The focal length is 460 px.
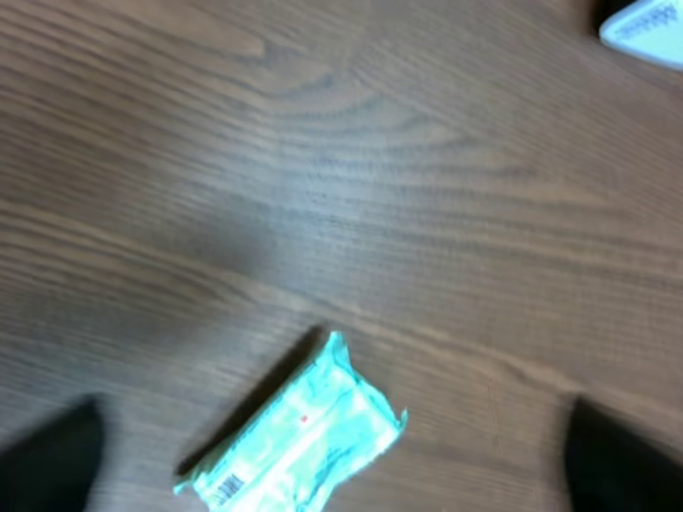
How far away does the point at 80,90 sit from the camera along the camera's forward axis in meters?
0.219

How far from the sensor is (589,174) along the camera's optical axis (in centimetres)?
31.8

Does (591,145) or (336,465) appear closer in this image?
(336,465)

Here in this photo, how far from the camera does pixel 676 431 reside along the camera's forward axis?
0.379 metres

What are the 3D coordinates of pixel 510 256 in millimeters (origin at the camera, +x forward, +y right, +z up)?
(308, 109, 0)

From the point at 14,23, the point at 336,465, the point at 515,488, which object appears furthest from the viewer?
the point at 515,488

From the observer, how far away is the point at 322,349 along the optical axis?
0.254 meters

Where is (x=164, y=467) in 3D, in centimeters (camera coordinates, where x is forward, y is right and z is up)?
(25.9, -10.3, -12.2)

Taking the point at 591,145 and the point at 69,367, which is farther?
the point at 591,145

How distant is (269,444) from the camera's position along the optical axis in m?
0.251

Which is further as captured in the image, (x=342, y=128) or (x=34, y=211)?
(x=342, y=128)

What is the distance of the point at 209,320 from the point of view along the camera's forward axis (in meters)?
0.254

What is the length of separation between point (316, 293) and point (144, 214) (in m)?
0.105

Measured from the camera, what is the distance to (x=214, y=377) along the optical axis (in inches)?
10.22

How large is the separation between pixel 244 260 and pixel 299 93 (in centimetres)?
9.7

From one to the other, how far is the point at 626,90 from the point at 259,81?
0.243 m

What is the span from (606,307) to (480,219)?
12.4 centimetres

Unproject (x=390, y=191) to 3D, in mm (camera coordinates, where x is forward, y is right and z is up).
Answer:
(276, 28, 38)

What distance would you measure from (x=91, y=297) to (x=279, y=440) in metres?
0.127

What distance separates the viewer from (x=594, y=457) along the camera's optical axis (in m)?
0.090

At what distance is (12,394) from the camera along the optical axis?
22.8cm

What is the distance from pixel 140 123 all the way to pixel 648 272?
352 millimetres

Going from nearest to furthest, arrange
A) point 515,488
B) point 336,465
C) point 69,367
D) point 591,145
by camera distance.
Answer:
1. point 69,367
2. point 336,465
3. point 591,145
4. point 515,488
